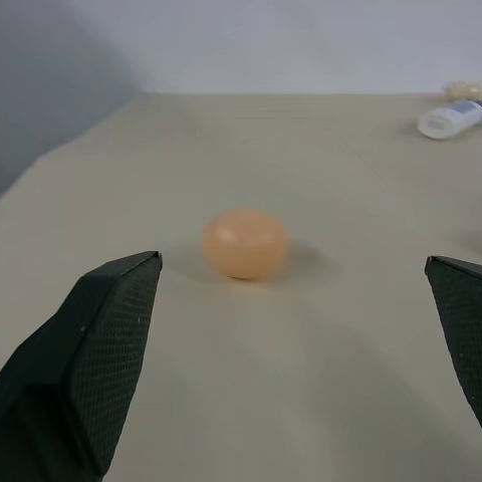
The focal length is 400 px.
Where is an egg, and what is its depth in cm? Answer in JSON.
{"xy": [245, 243], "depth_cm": 22.2}
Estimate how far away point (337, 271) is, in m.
0.238
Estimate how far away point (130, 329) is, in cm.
8.1
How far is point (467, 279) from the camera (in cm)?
8.4
